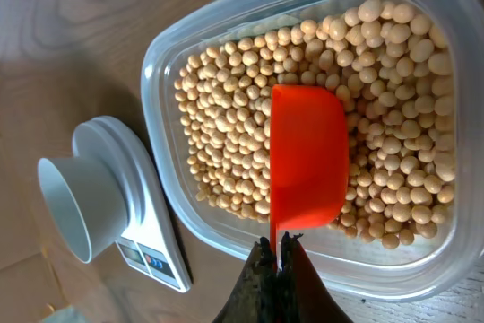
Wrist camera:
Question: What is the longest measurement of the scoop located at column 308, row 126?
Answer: 0.054 m

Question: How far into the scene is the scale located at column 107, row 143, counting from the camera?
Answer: 0.299 m

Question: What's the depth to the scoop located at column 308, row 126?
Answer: 0.107 m

